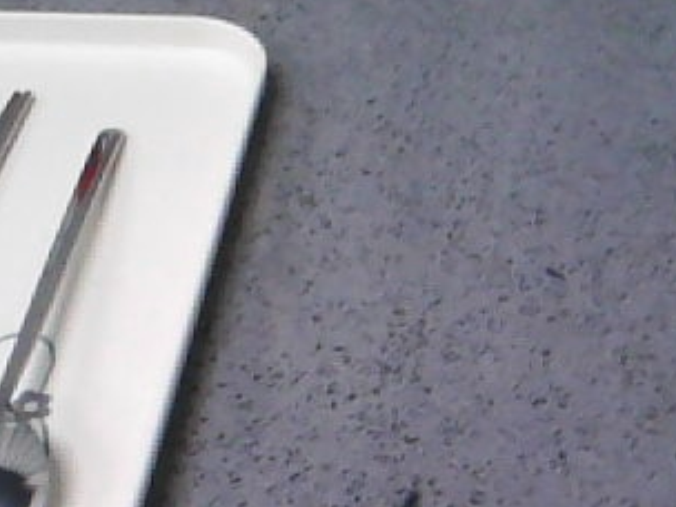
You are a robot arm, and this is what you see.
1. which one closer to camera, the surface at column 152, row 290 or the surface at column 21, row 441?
surface at column 21, row 441
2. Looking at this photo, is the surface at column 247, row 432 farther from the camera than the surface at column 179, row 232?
No
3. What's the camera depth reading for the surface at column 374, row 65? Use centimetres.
42.5
